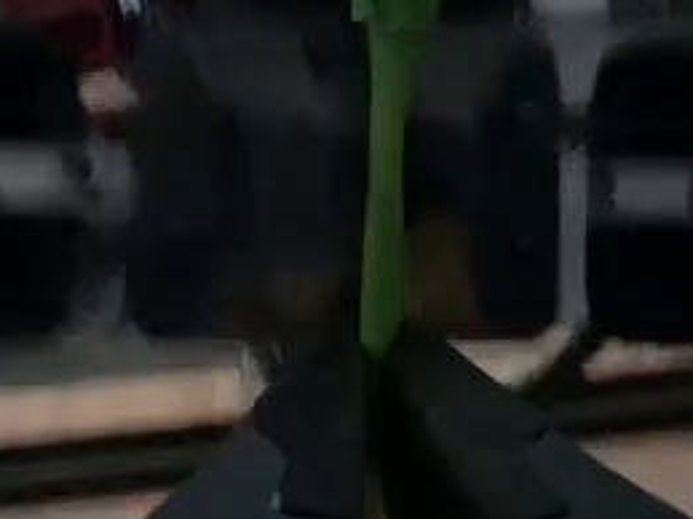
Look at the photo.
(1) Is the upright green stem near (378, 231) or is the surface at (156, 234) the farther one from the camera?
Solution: The surface at (156, 234)
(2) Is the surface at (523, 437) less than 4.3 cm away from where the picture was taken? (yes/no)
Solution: No
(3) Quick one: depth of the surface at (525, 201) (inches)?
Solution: 6.4 in
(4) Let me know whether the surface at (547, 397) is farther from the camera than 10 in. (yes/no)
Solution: Yes
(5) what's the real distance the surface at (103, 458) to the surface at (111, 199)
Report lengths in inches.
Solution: 24.3 in
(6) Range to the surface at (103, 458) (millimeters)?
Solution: 741 mm
